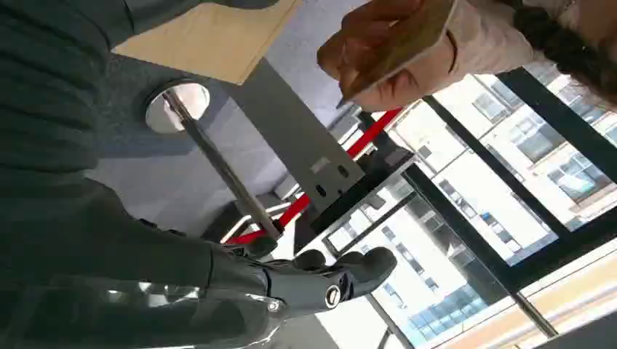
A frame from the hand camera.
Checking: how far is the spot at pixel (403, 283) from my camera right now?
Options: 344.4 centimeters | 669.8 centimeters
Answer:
344.4 centimeters
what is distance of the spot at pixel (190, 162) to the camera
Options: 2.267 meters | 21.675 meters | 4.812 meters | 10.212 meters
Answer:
2.267 meters
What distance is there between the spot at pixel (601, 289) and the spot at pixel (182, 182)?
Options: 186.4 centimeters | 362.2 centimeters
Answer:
362.2 centimeters
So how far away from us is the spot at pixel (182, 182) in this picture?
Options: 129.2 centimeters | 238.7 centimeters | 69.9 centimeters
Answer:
238.7 centimeters
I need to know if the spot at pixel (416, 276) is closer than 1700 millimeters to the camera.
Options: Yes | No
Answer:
No
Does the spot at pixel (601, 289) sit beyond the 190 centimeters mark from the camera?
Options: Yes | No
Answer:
Yes
